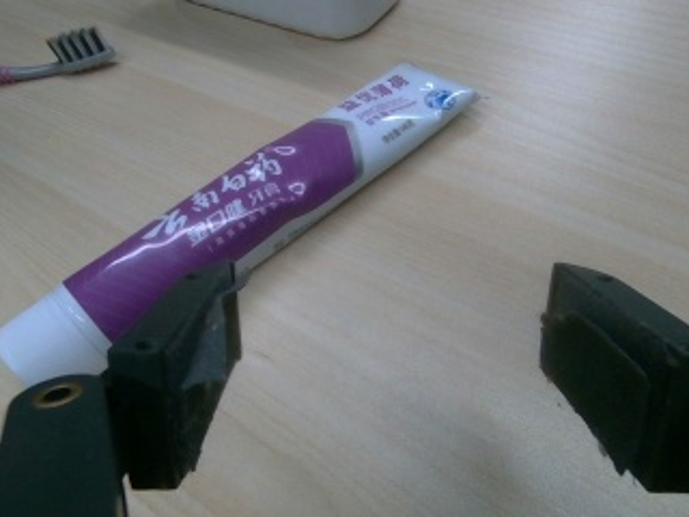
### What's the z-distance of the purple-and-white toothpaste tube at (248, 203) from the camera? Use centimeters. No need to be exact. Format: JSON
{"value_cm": 16}

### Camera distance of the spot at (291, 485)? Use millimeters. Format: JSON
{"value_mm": 131}

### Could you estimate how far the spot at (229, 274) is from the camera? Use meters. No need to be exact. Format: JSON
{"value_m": 0.09}

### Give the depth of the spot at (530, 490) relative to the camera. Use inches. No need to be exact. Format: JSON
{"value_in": 5}

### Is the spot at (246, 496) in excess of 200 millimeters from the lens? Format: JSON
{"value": false}

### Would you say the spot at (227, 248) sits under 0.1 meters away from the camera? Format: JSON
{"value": false}

